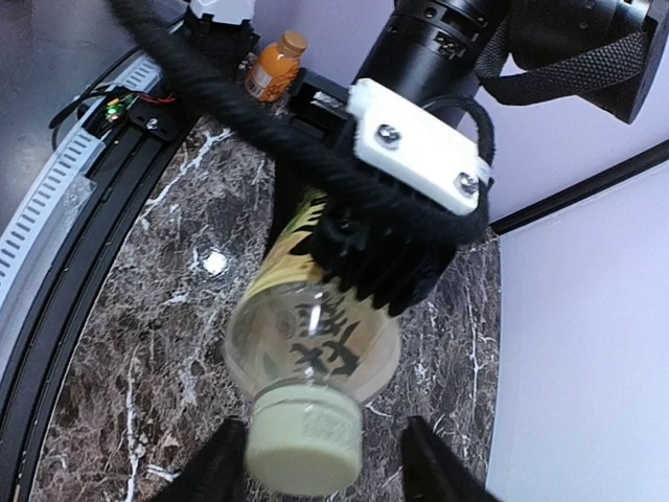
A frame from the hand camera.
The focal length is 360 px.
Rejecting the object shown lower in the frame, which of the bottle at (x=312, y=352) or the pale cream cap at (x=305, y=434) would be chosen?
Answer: The bottle.
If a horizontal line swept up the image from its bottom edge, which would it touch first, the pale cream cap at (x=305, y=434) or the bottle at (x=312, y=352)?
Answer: The pale cream cap.
